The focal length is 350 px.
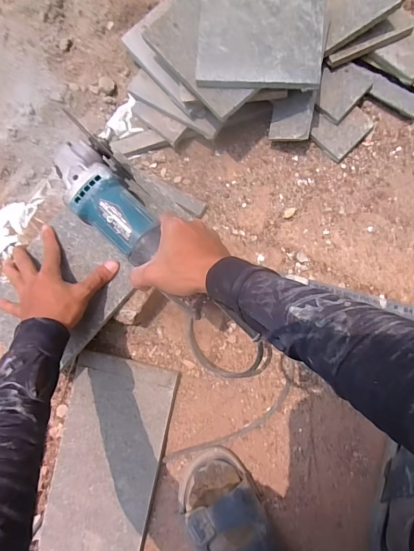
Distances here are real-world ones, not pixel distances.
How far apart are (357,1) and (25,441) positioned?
0.611 meters

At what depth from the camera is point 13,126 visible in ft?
1.813

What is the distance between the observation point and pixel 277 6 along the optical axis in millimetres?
448

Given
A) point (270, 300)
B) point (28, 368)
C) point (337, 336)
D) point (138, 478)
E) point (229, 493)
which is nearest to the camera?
point (337, 336)

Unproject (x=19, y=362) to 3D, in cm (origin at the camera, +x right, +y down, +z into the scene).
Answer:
(-18.0, 8.5, 34.5)

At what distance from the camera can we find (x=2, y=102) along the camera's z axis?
556 millimetres

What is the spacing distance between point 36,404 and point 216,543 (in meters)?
0.290

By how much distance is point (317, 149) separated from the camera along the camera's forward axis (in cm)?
51.1

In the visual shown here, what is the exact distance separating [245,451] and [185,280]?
29.2 cm

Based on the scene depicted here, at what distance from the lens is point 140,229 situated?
393mm

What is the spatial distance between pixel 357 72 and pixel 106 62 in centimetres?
36.1

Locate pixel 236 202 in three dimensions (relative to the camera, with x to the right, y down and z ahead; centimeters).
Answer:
(4.4, -10.6, 52.8)

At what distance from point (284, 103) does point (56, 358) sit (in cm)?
43.1

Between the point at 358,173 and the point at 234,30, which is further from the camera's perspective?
the point at 358,173

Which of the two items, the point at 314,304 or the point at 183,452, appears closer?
the point at 314,304

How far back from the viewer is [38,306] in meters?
0.417

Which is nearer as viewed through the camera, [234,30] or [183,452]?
[234,30]

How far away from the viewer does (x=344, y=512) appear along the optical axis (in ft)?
1.470

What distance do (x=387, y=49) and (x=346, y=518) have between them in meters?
0.629

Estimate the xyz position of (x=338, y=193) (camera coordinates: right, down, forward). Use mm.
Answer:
(186, -115, 501)

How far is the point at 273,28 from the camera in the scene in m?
0.446

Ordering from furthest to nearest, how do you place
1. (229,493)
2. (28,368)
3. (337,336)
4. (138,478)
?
(138,478)
(229,493)
(28,368)
(337,336)

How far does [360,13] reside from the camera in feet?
1.488
